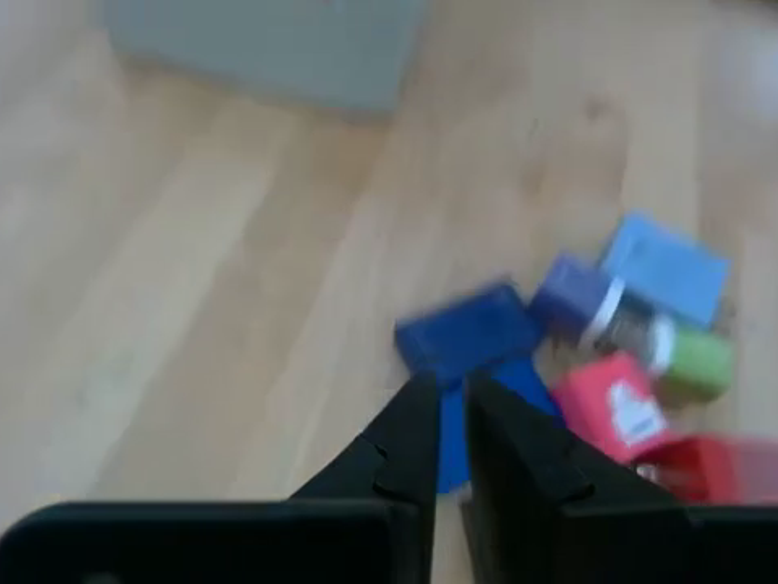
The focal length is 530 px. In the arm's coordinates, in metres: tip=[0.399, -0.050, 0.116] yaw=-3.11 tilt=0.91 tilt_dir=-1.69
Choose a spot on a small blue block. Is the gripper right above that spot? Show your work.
Small blue block: at (668, 268)
Spot straight below the gripper: (372, 500)
Gap right in the picture ≈ 0.140 m
Gap up in the picture ≈ 0.106 m
Picture right, in the arm's axes = (cos(yaw), sin(yaw)) = (cos(-3.11), sin(-3.11)) = (-1.000, -0.032)
Picture up, in the arm's axes = (-sin(yaw), cos(yaw)) = (0.032, -1.000)
Move = gap right · picture right + gap up · picture up = 0.140 · (-1.000, -0.032) + 0.106 · (0.032, -1.000) = (-0.137, -0.110) m
New position = tip + move = (0.399, -0.050) + (-0.137, -0.110) = (0.262, -0.160) m
Distance to move = √((-0.137)² + (-0.110)²) = 0.176 m
Lined up (within 0.02 m)? 0.176 ≥ 0.02, so no
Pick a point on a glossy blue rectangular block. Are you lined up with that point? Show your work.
Glossy blue rectangular block: at (474, 333)
Spot straight below the gripper: (372, 500)
Gap right in the picture ≈ 0.042 m
Gap up in the picture ≈ 0.070 m
Picture right, in the arm's axes = (cos(yaw), sin(yaw)) = (cos(-3.11), sin(-3.11)) = (-1.000, -0.032)
Picture up, in the arm's axes = (-sin(yaw), cos(yaw)) = (0.032, -1.000)
Move = gap right · picture right + gap up · picture up = 0.042 · (-1.000, -0.032) + 0.070 · (0.032, -1.000) = (-0.040, -0.071) m
New position = tip + move = (0.399, -0.050) + (-0.040, -0.071) = (0.359, -0.121) m
Distance to move = √((-0.040)² + (-0.071)²) = 0.081 m
Lined up (within 0.02 m)? 0.081 ≥ 0.02, so no
